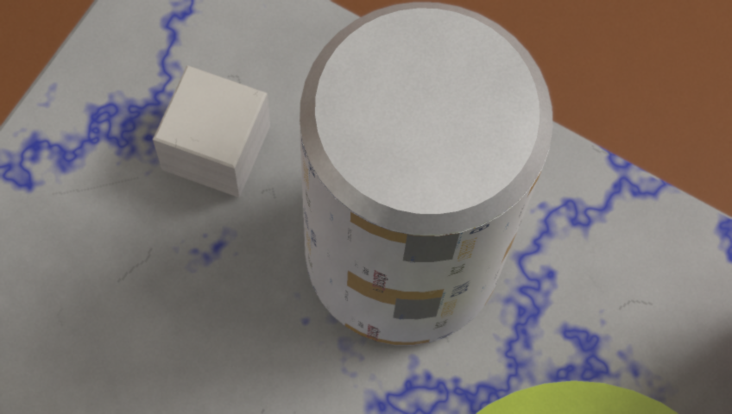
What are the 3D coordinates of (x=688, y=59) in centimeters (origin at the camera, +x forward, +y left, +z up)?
(133.5, -31.1, 14.3)

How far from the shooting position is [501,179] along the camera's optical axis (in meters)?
0.351

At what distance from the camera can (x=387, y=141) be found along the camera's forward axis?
353 mm

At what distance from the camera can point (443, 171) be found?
35.1 cm

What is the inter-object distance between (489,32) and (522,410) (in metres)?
0.128

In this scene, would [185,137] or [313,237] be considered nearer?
[313,237]

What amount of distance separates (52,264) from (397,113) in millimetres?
165

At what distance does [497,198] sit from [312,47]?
6.53 inches

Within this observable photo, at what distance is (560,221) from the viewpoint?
477mm

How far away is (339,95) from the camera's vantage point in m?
0.357

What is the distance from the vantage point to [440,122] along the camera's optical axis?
355 millimetres

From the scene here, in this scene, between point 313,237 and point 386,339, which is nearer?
point 313,237

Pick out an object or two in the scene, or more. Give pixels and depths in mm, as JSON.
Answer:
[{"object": "can", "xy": [418, 167], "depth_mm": 351}]

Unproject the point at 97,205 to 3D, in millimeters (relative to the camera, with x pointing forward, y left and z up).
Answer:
(474, 92, 0)

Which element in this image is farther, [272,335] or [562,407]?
[272,335]

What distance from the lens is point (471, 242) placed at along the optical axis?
0.363m

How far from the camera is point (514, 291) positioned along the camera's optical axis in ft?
1.536

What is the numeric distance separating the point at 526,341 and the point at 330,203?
0.419ft
